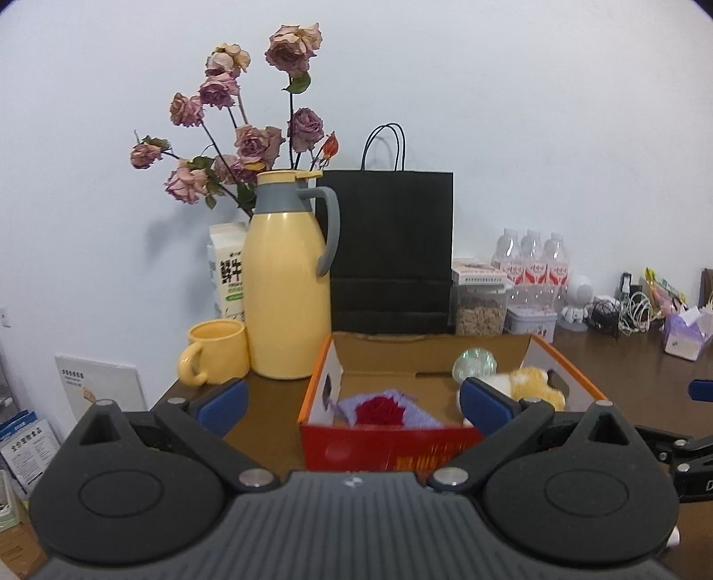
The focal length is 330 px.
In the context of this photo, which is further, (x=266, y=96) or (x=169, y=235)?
(x=169, y=235)

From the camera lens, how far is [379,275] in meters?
0.614

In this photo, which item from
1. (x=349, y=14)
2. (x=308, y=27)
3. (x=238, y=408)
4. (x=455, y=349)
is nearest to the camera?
(x=238, y=408)

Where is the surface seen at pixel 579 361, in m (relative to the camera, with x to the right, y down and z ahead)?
(0.430, 0.120, 0.525)

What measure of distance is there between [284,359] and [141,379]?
63.5 cm

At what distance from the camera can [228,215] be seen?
0.697 meters

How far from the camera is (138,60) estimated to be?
1.912 feet

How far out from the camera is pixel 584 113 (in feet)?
1.966

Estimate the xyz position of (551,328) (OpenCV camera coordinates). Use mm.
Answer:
(414, 62, 610)

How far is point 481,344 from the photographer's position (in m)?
0.488

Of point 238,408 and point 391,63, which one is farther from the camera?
point 391,63

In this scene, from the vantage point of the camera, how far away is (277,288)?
1.528ft

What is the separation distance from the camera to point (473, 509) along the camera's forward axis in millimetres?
49

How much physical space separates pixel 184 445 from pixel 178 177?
0.499m

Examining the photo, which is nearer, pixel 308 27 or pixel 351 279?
pixel 308 27

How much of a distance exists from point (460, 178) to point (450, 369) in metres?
0.414

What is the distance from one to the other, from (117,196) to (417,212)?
29.73 inches

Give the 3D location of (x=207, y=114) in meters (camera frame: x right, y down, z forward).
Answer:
(-0.342, -0.426, 0.634)

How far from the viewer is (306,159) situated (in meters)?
0.671

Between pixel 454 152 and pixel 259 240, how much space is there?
465mm

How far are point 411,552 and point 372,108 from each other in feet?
2.432

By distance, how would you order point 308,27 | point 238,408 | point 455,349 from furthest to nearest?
point 455,349, point 308,27, point 238,408

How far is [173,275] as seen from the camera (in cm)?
73.7
